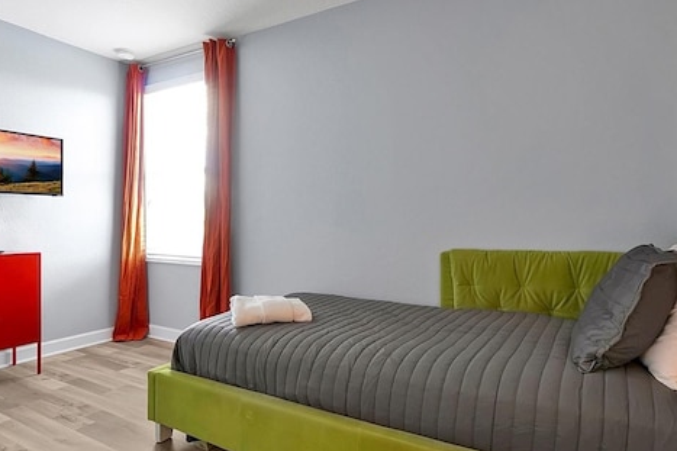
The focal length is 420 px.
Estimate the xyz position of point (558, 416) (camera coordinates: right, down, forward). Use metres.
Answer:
(0.66, 0.58, 1.26)

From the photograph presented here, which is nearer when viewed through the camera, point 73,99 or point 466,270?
point 466,270

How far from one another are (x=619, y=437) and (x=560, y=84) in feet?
6.54

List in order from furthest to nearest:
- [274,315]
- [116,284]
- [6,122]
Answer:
[116,284], [6,122], [274,315]

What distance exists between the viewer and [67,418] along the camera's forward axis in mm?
2356

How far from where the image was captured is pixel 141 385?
2892mm

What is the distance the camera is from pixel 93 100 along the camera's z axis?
157 inches

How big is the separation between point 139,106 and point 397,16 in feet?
8.80

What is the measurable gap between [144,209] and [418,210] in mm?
2819

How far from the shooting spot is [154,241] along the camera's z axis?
14.1 feet

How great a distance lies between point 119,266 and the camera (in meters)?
4.22

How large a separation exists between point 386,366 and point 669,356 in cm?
90

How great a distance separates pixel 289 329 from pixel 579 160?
1.89 metres

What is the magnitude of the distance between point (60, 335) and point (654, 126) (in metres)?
4.66

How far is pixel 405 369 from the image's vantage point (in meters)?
1.56

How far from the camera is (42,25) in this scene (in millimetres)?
3460

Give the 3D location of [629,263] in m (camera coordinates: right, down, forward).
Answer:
(1.04, 0.14, 1.53)

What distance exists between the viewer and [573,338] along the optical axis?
63.4 inches

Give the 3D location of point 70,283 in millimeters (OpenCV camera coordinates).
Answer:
(-2476, 539, 3799)

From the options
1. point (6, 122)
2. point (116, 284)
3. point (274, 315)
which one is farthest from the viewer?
point (116, 284)

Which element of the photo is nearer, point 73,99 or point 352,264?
point 352,264

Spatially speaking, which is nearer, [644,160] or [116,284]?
[644,160]

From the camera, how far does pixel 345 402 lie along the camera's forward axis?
162cm
